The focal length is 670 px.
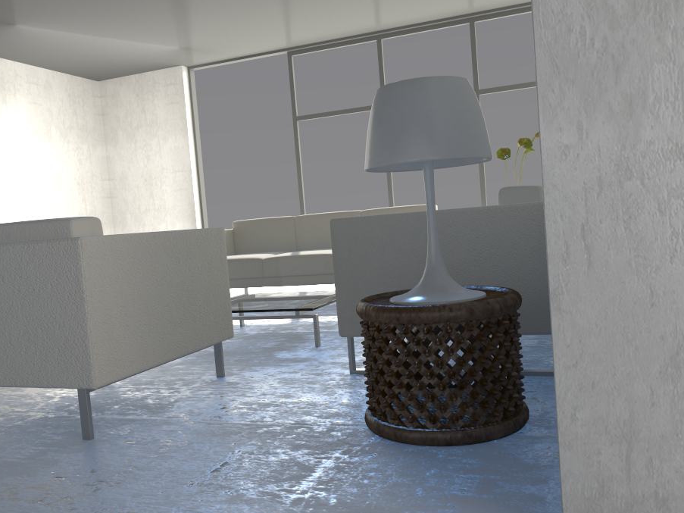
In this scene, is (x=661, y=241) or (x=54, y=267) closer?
(x=661, y=241)

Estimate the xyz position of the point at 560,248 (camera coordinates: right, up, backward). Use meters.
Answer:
(0.37, 0.01, -1.14)

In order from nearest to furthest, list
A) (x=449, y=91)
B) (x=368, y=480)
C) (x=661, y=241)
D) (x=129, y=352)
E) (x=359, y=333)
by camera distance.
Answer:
(x=661, y=241) → (x=368, y=480) → (x=449, y=91) → (x=129, y=352) → (x=359, y=333)

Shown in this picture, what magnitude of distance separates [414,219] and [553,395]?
2.42 ft

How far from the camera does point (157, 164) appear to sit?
7885 millimetres

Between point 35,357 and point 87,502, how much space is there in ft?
2.12

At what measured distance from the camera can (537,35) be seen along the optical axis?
1127 millimetres

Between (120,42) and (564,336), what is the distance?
251 inches

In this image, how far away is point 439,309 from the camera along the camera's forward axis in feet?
5.41

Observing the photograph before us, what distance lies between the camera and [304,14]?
621cm

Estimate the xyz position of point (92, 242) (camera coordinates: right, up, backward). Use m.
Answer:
(-0.72, 0.04, -1.92)

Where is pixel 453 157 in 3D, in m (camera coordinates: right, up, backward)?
(0.28, 0.25, -1.68)

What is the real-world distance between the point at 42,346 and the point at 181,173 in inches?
237

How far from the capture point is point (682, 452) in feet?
3.60

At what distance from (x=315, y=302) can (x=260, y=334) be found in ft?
1.67

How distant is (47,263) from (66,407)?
26.9 inches

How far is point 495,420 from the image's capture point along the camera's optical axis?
170 centimetres

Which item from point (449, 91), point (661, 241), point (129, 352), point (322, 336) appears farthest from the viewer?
point (322, 336)

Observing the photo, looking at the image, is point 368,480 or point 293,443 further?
point 293,443

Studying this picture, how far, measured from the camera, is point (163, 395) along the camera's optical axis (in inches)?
95.3

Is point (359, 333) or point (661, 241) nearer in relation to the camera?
point (661, 241)

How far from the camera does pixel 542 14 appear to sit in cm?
112

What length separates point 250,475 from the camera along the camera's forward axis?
1.57 m
